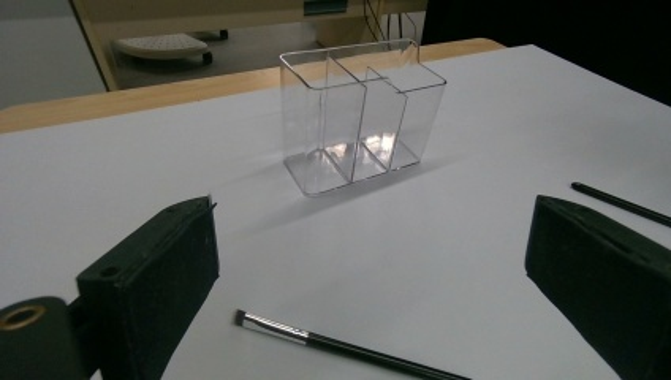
- distance camera to the point at column 48, row 241: 24 centimetres.
- range to the point at column 89, row 200: 27 centimetres.
- the point at column 352, row 24 observed depth: 180 centimetres.
